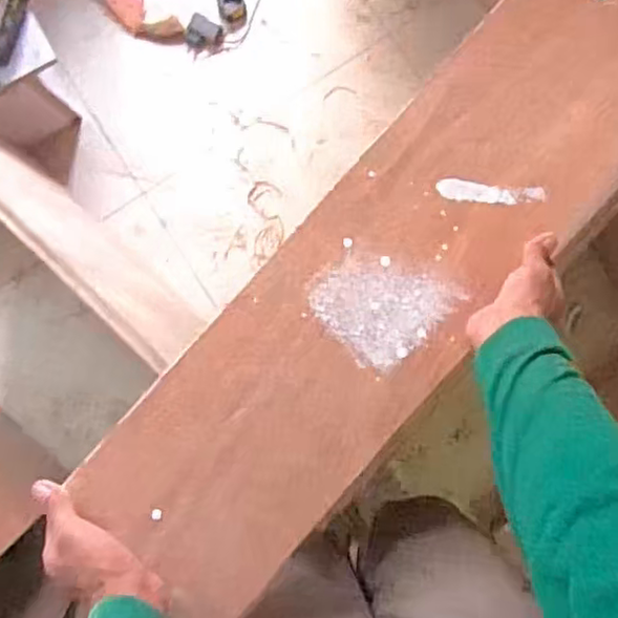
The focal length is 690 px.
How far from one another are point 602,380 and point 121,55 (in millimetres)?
1199

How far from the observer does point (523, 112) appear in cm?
71.0

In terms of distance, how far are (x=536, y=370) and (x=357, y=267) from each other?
20.9cm

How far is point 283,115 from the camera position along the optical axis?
140.3 cm

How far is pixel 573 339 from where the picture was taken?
4.763ft

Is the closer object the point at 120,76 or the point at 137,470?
the point at 137,470

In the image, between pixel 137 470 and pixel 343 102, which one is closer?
pixel 137 470

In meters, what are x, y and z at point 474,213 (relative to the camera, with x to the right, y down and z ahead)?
(0.165, -0.097, 0.695)

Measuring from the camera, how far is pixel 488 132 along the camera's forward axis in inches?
27.62

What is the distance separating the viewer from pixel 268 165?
1406mm

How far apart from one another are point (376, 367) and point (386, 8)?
101.2cm

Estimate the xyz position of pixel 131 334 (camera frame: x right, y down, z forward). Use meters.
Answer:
(-0.205, 0.028, 0.784)

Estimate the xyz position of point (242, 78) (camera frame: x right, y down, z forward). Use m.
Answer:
(-0.138, -0.481, 1.400)

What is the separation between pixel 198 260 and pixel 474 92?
796mm

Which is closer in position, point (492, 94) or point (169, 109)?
point (492, 94)

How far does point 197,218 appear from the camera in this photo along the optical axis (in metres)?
1.391

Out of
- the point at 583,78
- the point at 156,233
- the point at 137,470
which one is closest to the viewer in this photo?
the point at 137,470

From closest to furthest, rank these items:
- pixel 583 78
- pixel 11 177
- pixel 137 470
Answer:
pixel 137 470, pixel 583 78, pixel 11 177

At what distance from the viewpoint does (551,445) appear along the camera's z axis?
458mm

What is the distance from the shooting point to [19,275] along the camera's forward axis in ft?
4.664

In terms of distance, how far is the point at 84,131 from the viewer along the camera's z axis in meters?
1.410

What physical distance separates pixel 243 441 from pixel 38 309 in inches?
35.68

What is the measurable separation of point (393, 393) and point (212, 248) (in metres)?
0.781
